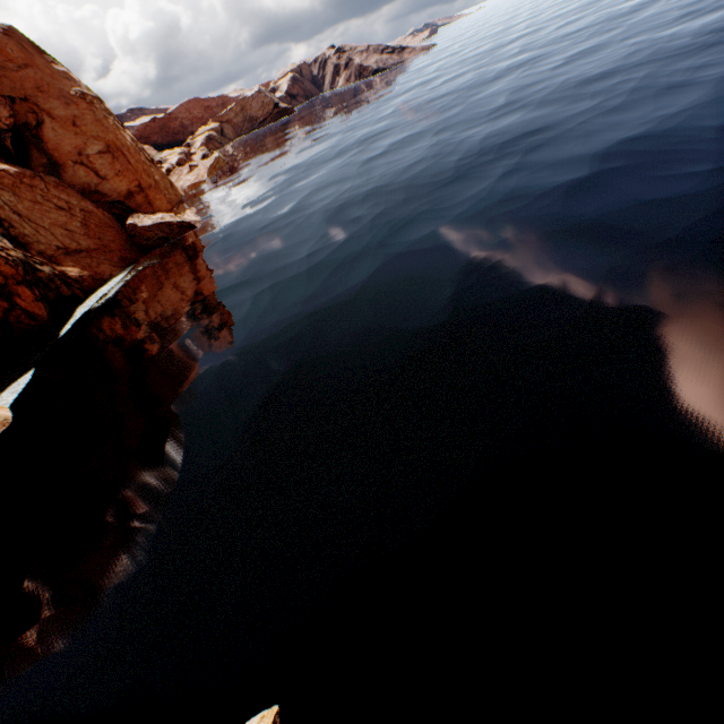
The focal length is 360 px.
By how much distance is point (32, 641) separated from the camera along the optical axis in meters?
7.88

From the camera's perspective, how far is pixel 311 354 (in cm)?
1243

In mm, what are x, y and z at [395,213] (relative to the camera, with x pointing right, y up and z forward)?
(1808, 8058, 19609)

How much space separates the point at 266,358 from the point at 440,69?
71.3 metres

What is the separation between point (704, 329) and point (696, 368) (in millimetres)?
1258

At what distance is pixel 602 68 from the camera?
90.5 ft

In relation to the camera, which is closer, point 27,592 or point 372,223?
point 27,592

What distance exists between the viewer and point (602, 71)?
88.0 feet

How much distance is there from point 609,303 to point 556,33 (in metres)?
61.3

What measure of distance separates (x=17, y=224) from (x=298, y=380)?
28.0 metres

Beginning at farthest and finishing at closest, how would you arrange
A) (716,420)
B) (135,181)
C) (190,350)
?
(135,181) > (190,350) > (716,420)

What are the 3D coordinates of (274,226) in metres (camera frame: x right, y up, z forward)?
(-6.10, 9.41, 25.19)

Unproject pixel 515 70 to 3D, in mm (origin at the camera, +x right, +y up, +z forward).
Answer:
(16395, 31156, 38719)

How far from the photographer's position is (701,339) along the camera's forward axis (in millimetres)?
7984

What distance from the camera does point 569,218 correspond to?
13.4 m

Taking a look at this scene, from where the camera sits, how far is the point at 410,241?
1645 centimetres

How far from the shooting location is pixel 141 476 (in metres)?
10.7

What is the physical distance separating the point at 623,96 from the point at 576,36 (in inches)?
1233

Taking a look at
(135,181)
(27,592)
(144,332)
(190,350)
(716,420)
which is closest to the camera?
(716,420)

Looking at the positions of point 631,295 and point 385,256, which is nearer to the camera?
point 631,295

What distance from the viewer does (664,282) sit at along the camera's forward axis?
9562 mm

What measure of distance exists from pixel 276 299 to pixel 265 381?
18.7 feet

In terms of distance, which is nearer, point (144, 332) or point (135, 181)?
point (144, 332)
